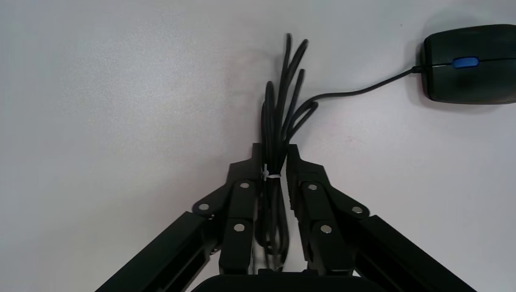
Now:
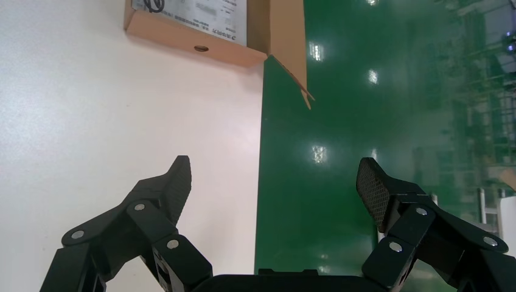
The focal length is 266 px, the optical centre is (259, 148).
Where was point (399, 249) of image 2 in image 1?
on the gripper
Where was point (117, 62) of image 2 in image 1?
out of view
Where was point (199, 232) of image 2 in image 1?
[498, 209]
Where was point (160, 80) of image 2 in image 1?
out of view
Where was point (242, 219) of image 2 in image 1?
out of view
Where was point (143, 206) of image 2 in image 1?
on the gripper
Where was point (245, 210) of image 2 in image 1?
out of view
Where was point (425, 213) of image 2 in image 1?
on the gripper
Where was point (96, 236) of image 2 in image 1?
on the gripper
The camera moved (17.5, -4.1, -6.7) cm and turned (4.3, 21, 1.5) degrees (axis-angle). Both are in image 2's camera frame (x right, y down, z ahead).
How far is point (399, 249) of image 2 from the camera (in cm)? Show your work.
Match in image 1: it moves with the camera, so can't triangulate
Estimated depth ≈ 8.0 cm
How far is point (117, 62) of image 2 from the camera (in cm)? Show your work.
Match in image 1: out of view, so can't triangulate
Estimated depth ≈ 28.9 cm
